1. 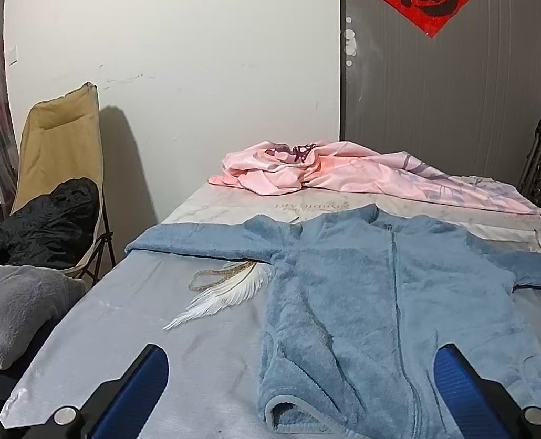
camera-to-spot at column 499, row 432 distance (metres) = 0.05
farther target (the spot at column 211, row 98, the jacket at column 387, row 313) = spot at column 211, row 98
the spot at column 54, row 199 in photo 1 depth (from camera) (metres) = 0.97
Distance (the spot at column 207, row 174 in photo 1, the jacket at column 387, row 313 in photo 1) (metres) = 0.93
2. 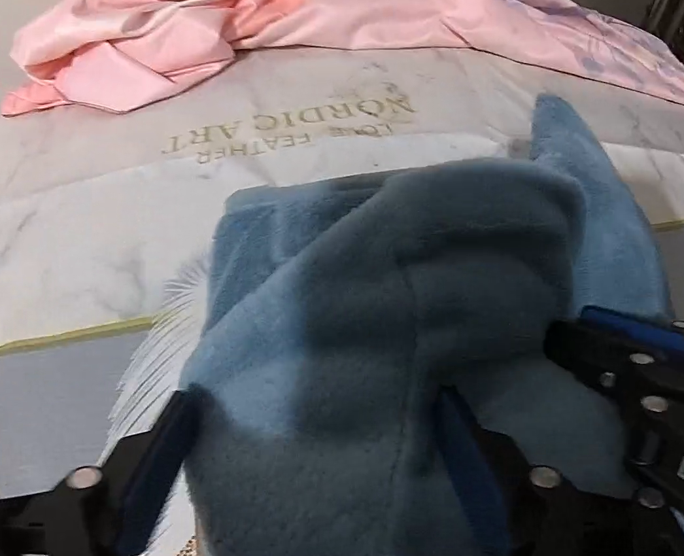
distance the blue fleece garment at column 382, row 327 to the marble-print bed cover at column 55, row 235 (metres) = 0.22
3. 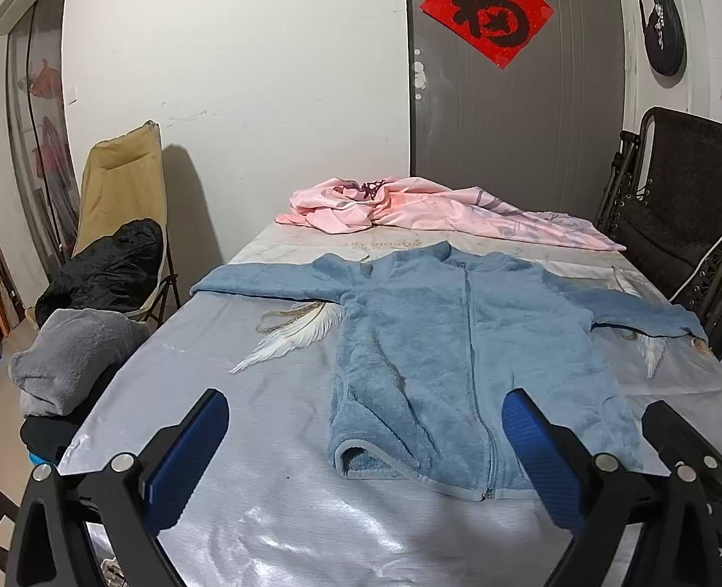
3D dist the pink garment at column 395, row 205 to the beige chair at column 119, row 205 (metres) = 1.00
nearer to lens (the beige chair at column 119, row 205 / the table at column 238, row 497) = table
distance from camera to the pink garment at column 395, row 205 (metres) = 0.89
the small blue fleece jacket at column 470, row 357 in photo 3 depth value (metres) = 0.45
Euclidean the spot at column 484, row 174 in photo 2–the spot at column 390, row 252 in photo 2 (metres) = 0.04
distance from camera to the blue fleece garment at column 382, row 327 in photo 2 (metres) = 0.11
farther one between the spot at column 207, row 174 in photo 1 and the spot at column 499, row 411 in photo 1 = spot at column 207, row 174 in photo 1
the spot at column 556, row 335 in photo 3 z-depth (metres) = 0.46
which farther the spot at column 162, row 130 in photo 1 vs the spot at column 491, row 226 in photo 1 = spot at column 162, row 130 in photo 1
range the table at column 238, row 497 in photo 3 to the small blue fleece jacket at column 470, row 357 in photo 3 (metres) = 0.35
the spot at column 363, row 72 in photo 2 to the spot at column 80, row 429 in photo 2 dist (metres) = 0.32
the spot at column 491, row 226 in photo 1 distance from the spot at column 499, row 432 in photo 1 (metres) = 0.77
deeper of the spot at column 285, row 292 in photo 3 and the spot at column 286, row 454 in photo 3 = spot at column 285, row 292 in photo 3
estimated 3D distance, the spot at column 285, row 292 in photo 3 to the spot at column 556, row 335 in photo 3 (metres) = 0.48
